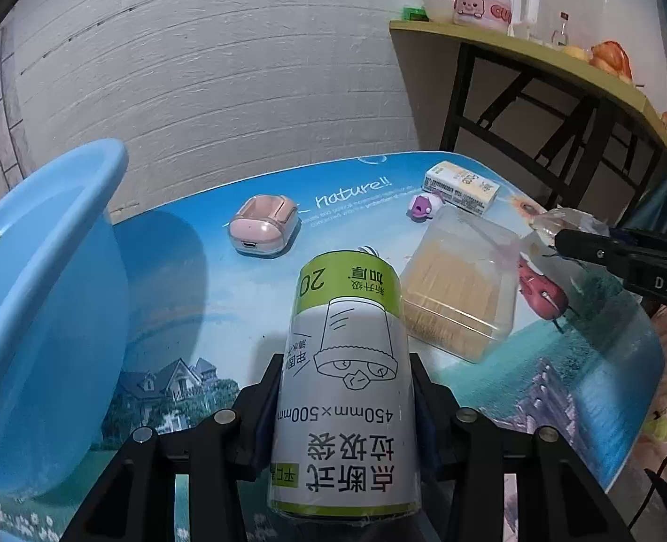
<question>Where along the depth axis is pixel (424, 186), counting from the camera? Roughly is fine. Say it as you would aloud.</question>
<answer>two hundred fifty-four millimetres</answer>
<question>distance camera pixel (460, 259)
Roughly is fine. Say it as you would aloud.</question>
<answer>one hundred forty-nine millimetres</answer>
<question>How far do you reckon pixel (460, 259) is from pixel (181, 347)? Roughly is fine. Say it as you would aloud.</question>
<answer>one hundred sixty-one millimetres</answer>
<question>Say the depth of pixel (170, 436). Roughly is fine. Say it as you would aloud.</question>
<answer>sixty-six millimetres</answer>
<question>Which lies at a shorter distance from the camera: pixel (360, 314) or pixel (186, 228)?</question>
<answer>pixel (360, 314)</answer>
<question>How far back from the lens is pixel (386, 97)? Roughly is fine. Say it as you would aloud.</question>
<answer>six hundred fifty-seven millimetres</answer>
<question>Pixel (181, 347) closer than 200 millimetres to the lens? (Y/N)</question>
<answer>Y</answer>
